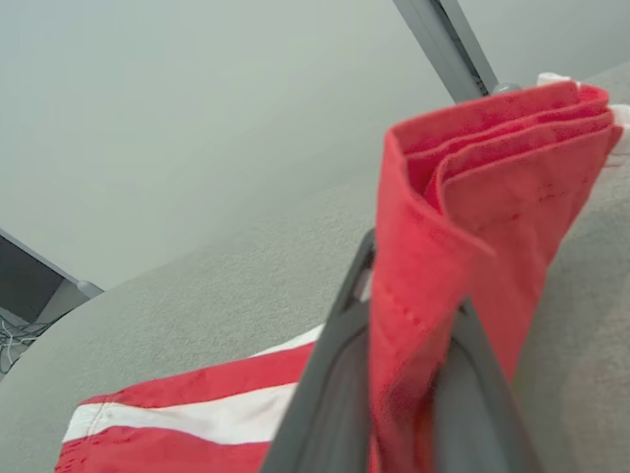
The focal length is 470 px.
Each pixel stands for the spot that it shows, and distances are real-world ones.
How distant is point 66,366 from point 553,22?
64.4 centimetres

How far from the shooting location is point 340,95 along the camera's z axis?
0.656 meters

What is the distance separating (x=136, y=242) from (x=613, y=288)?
99.6 cm

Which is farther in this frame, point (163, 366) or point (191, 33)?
point (191, 33)

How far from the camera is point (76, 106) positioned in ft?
2.655

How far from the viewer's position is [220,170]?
82.8cm

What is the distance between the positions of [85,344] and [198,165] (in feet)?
1.250

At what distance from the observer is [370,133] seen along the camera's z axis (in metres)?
0.687

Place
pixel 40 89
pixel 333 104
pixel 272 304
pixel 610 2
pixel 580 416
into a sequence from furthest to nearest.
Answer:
1. pixel 40 89
2. pixel 333 104
3. pixel 610 2
4. pixel 272 304
5. pixel 580 416

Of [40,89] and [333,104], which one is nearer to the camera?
[333,104]

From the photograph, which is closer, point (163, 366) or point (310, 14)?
point (163, 366)

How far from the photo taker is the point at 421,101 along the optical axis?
24.56 inches

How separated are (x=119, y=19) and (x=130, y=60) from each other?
0.060 m

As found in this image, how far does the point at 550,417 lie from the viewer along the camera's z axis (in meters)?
0.153

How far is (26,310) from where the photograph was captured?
6.705 ft

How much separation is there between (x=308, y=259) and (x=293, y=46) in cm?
39.2

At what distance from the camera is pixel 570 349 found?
0.163 meters

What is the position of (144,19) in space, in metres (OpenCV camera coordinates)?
(-0.223, -0.288, 0.660)

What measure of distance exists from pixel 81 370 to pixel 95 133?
19.28 inches

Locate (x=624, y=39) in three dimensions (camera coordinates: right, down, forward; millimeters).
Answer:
(364, -235, 488)

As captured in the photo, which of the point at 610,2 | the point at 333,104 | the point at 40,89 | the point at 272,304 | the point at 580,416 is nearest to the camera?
the point at 580,416

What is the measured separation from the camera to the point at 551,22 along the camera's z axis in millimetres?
502

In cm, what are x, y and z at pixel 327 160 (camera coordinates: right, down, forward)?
(2.0, -12.1, 74.8)
